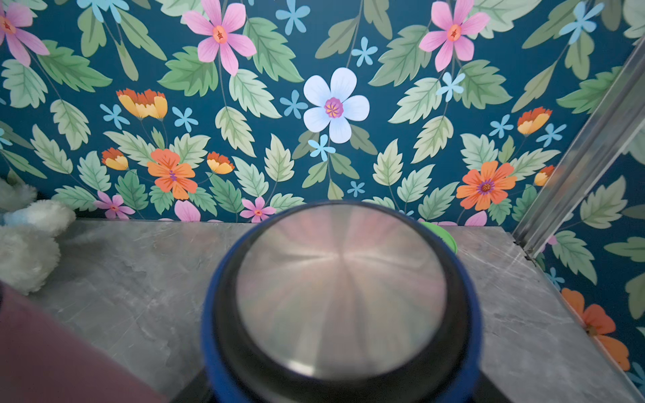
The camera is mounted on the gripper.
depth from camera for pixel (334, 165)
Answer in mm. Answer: 341 millimetres
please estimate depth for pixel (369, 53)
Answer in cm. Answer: 26.1 centimetres
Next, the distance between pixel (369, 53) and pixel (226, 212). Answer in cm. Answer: 31.8 centimetres
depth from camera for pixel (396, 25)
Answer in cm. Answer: 24.5 centimetres
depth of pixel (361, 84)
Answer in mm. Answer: 278 millimetres
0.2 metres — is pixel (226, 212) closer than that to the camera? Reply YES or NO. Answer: NO
